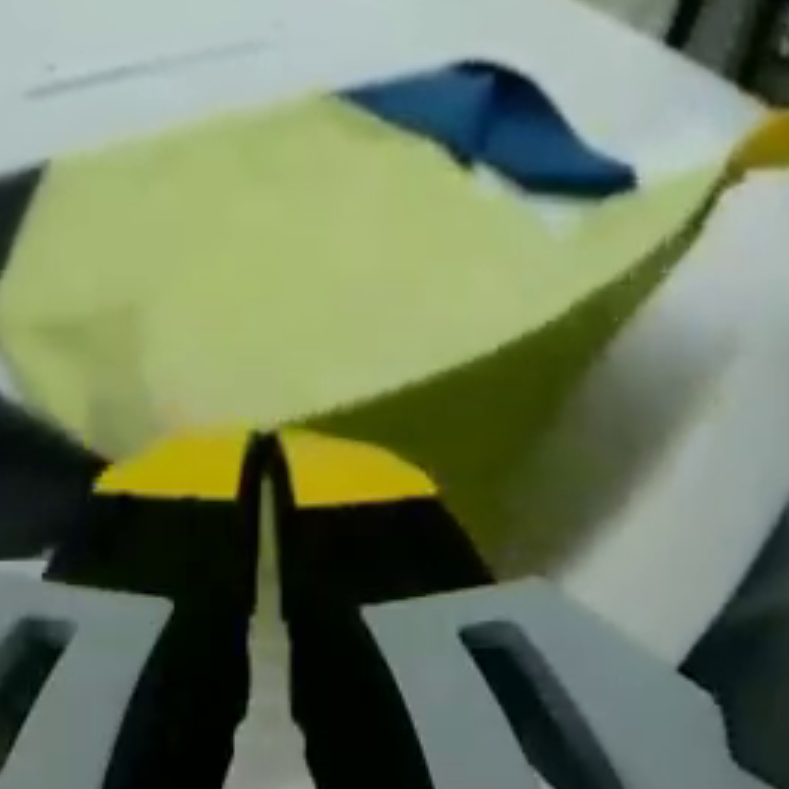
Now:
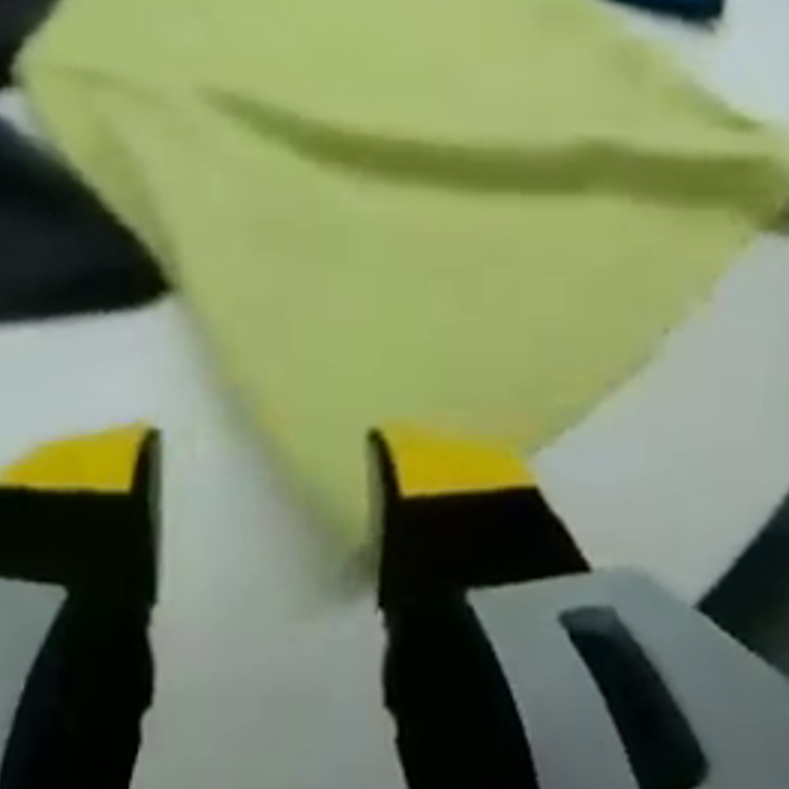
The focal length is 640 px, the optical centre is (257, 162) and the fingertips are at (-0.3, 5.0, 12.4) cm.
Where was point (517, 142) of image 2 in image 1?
[441, 368]
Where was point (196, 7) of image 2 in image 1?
[140, 252]
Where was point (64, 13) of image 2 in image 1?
[22, 258]
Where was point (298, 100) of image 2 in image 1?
[237, 348]
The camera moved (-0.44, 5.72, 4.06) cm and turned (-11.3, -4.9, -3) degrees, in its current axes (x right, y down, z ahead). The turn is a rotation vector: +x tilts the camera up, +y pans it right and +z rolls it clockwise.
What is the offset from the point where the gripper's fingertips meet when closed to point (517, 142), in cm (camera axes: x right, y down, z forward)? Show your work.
Match in image 1: (441, 368)
Lens distortion: too large to triangulate
Depth ≈ 25.7 cm
Right of the camera ≈ 11.1 cm
Down from the camera ≈ -0.9 cm
Offset = (right, down, depth) - fingertips = (11.1, -0.9, 25.7) - (-0.3, 5.0, 12.4) = (11.4, -5.9, 13.3) cm
If I closed now, would that point be between the fingertips? no
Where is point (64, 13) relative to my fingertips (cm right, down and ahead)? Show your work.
Match in image 1: (22, 258)
Lens distortion: too large to triangulate
Depth ≈ 30.9 cm
Right of the camera ≈ -9.8 cm
Down from the camera ≈ -7.6 cm
Offset = (right, down, depth) - fingertips = (-9.8, -7.6, 30.9) - (-0.3, 5.0, 12.4) = (-9.5, -12.6, 18.5) cm
If I closed now, would that point be between the fingertips? no
